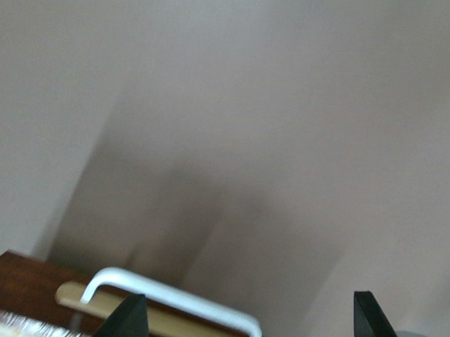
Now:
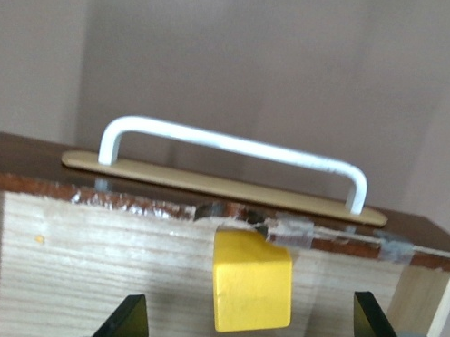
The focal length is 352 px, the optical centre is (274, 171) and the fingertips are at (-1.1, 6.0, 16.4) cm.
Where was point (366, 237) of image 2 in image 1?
out of view
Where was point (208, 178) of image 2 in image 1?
[155, 315]
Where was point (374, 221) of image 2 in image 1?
out of view
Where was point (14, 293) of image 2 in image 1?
out of view
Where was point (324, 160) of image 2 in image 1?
[234, 318]
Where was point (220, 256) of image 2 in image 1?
out of view
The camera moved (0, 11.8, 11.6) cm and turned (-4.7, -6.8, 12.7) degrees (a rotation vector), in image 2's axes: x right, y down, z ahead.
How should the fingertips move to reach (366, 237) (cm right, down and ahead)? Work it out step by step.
In image 1: out of view, so can't triangulate
Estimated depth ≈ 20.2 cm
Right of the camera = (x - centre x) * depth / focal length = (366 - 274) * 20.2 / 352 = 5.3 cm
Down from the camera = (y - centre y) * depth / focal length = (237 - 171) * 20.2 / 352 = 3.8 cm
From the fingertips = (right, down, depth) - fingertips = (5.3, 3.8, 20.2) - (-1.1, 6.0, 16.4) = (6.4, -2.2, 3.8) cm
Between the fingers? no
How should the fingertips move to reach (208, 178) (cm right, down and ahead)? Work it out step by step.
In image 1: (155, 315)
Lens distortion: small
Corrected for the turn = (155, 315) rotated by (4.7, 6.8, -12.7) degrees = (232, 296)
Disparity in y = 296 - 178 = 118 px
Pixels from centre = 296 - 171 = 125 px
Depth = (focal length * move down - pixels from centre * move ahead) / disparity = (352 * 11.8 - 125 * 11.6) / 118 = (4153.6 - 1450) / 118 = 2703.6 / 118 = 22.9 cm
Right of the camera = (x - centre x) * depth / focal length = (208 - 274) * 22.9 / 352 = -4.3 cm
Down from the camera = (y - centre y) * depth / focal length = (178 - 171) * 22.9 / 352 = 0.5 cm
From the fingertips = (right, down, depth) - fingertips = (-4.3, 0.5, 22.9) - (-1.1, 6.0, 16.4) = (-3.2, -5.5, 6.5) cm
Between the fingers? no
